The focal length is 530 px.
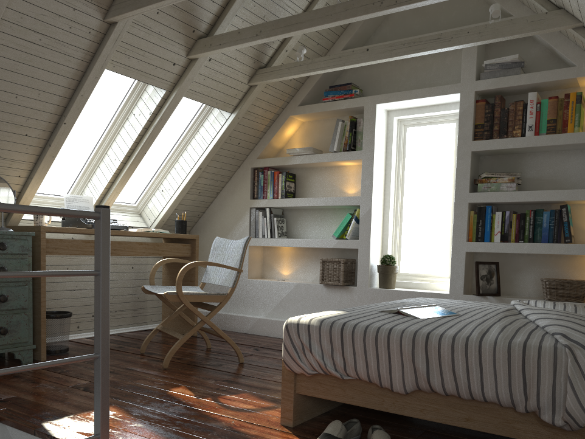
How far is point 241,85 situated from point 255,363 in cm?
196

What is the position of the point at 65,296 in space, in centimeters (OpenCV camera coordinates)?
(-165, 56, 387)

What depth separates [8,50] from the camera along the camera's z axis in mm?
2782

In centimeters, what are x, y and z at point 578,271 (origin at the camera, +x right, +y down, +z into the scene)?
(179, 33, 333)

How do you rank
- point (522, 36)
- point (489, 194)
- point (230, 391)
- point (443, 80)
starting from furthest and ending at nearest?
point (443, 80) > point (489, 194) > point (522, 36) > point (230, 391)

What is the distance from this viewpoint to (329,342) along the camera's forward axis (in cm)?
193

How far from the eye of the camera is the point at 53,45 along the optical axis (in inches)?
114

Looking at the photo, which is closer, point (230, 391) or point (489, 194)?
point (230, 391)

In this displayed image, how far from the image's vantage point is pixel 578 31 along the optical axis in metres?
2.84

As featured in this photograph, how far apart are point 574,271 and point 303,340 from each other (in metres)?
2.21

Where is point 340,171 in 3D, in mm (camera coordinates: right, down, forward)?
(384, -372, 4334)

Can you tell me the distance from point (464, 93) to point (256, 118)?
61.5 inches

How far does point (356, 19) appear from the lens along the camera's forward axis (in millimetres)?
2839

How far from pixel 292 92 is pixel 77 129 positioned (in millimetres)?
1622

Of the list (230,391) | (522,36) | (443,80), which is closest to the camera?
(230,391)

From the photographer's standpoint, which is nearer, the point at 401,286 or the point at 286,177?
the point at 401,286

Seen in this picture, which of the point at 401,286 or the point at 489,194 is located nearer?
the point at 489,194

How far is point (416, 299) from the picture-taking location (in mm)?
3006

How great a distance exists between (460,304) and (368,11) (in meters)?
1.51

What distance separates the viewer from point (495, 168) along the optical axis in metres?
3.67

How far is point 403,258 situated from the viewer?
415 centimetres

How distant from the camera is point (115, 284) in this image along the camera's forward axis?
13.9 ft

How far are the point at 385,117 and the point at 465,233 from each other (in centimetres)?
111
